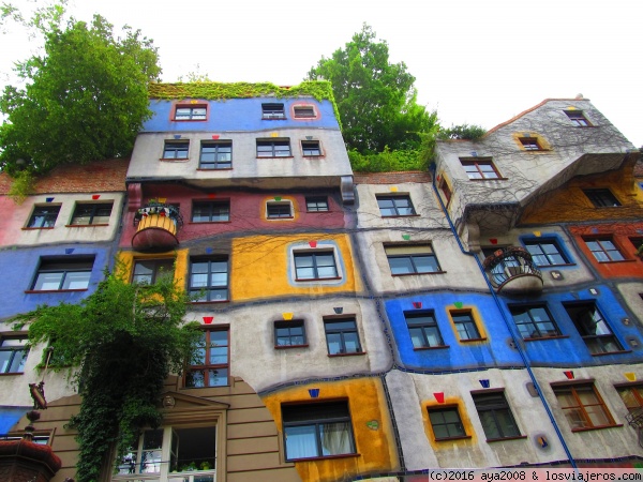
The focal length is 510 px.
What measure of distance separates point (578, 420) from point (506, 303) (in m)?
3.83

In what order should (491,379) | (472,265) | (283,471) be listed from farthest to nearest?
(472,265), (491,379), (283,471)

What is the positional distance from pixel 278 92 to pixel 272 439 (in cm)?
1587

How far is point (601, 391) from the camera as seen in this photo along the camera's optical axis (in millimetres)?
13711

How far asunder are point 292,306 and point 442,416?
16.6 feet

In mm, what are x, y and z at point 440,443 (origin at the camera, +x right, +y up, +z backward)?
(2879, -4894, -12359)

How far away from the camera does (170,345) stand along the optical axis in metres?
11.8

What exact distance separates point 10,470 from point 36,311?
14.0 feet

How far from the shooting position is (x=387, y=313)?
598 inches

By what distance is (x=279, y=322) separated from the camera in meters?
14.7

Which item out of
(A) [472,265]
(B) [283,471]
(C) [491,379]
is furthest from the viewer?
(A) [472,265]

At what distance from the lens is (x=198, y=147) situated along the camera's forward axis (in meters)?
19.8

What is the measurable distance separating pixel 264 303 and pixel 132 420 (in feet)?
16.1

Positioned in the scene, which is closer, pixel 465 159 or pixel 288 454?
pixel 288 454

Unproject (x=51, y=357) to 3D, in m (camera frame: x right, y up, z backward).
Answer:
(-6.64, -2.87, -12.64)

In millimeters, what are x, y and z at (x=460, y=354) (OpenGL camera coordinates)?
(3869, -3152, -14297)

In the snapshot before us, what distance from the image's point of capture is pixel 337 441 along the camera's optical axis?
1253cm

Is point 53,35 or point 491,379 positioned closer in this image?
point 491,379

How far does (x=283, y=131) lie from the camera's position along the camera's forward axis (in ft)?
69.1

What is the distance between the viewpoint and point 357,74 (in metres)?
30.2

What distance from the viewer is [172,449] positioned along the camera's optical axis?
11875 mm

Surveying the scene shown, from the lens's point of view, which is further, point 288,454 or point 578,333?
point 578,333

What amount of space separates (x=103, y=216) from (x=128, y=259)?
267 cm
